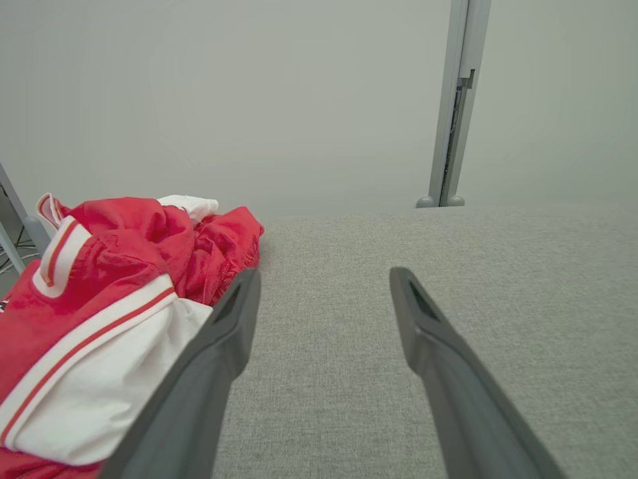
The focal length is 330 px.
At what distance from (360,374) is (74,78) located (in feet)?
2.617

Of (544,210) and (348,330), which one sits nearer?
(348,330)

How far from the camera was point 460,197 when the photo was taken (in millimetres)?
766

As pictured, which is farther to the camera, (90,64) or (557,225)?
(90,64)

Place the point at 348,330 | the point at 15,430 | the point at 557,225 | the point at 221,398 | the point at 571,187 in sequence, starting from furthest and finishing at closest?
the point at 571,187 → the point at 557,225 → the point at 348,330 → the point at 15,430 → the point at 221,398

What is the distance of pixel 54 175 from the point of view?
0.774 m

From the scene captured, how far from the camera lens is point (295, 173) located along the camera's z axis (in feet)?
2.466

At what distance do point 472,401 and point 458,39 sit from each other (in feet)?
2.361

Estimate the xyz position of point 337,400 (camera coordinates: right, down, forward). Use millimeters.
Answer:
(11, 95, 187)

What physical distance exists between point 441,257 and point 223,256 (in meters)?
0.202

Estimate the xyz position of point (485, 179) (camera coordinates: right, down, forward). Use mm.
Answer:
(390, -141, 744)

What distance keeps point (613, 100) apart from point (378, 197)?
529mm

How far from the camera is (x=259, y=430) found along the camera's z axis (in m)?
0.176

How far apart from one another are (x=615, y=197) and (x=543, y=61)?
405mm

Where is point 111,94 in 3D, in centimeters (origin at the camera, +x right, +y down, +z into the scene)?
(-41.9, -29.3, 67.5)

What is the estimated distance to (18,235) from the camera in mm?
1156

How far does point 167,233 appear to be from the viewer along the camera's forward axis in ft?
0.902

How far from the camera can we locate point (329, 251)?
0.334 meters

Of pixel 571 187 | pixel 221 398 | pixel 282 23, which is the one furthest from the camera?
pixel 571 187

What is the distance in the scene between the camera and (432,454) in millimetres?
154

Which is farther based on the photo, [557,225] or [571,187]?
[571,187]

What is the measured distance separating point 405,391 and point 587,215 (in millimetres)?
353

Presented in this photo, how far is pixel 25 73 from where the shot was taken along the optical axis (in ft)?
2.150
